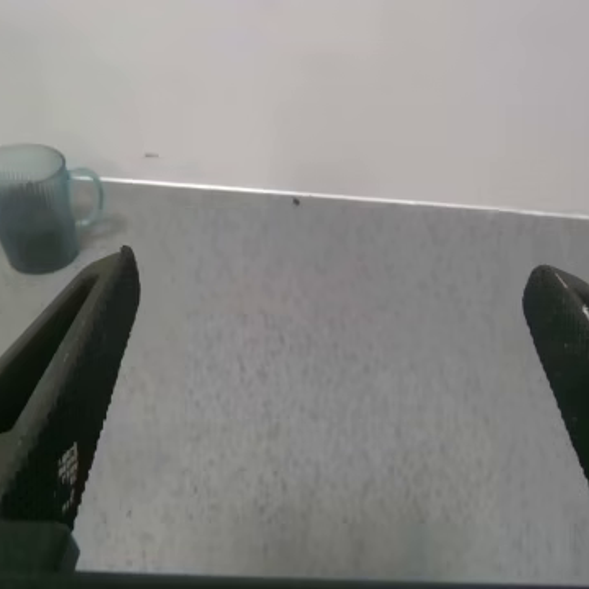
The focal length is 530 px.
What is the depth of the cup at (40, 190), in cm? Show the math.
Actual span ~ 12.4 cm
Opposite edges: (20, 144), (71, 259)
Span in pixels = sqrt((71 - 20)**2 + (259 - 144)**2) = 126 px
Depth = focal length * actual span / span in pixels = 530 * 12.4 / 126 = 52.2 cm
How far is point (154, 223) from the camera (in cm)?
63.6
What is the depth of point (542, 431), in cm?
45.2
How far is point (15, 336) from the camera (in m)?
0.488
